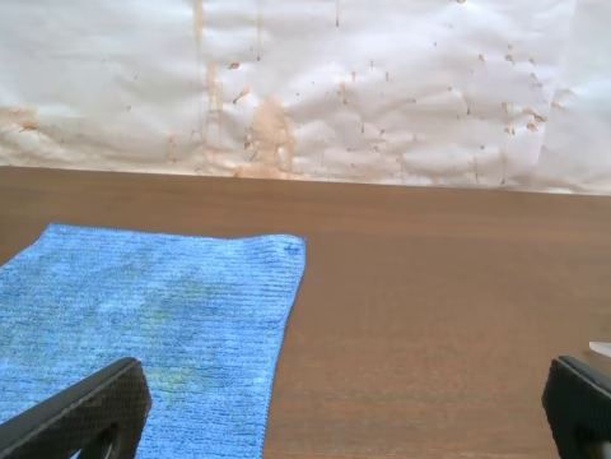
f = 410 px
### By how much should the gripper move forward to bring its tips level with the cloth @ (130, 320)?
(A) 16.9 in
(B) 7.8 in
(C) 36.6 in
(B) 7.8 in

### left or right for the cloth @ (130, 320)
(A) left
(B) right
(A) left

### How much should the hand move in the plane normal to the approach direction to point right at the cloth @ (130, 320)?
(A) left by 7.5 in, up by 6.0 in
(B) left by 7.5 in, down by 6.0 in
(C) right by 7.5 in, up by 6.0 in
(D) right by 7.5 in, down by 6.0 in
(B) left by 7.5 in, down by 6.0 in

